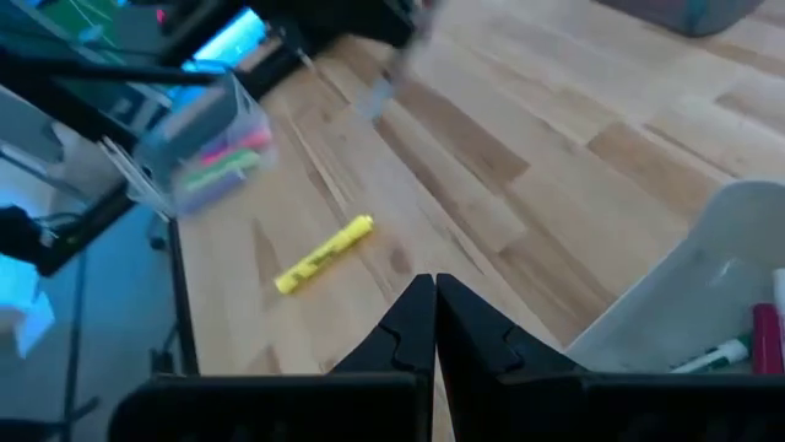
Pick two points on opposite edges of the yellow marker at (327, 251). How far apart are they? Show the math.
Actual span ≈ 12.3 cm
Opposite edges: (278, 289), (371, 218)
Apparent span = √((371 − 278)² + (289 − 218)²) = 117 px
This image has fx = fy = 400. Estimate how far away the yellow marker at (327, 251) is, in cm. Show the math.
Depth = focal length × actual span ÷ apparent span = 400 × 12.3 ÷ 117 = 42.1 cm
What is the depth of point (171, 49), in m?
0.845
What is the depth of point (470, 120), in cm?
43.4
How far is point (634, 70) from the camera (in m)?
0.371
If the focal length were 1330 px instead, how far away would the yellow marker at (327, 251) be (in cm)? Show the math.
Depth = focal length × actual span ÷ apparent span = 1330 × 12.3 ÷ 117 = 139.8 cm
